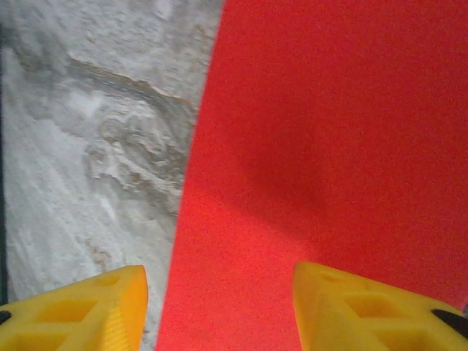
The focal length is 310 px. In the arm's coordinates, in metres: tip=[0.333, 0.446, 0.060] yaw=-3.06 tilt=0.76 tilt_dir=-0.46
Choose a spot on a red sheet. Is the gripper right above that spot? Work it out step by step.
Red sheet: at (328, 159)
Going straight down, the gripper lands at: (264, 253)
Gap right in the image: about 0.024 m
Gap up in the image: about 0.036 m
Image right, in the arm's axes = (cos(yaw), sin(yaw)) = (cos(-3.06), sin(-3.06)) = (-0.997, -0.082)
Image up, in the arm's axes = (-sin(yaw), cos(yaw)) = (0.082, -0.997)
Move = gap right * image right + gap up * image up = 0.024 * (-0.997, -0.082) + 0.036 * (0.082, -0.997) = (-0.021, -0.038) m
New position = tip + move = (0.333, 0.446) + (-0.021, -0.038) = (0.312, 0.408) m
Distance to move = sqrt((-0.021)^2 + (-0.038)^2) = 0.043 m
Lined up (within 0.02 m)? 0.043 >= 0.02, so no
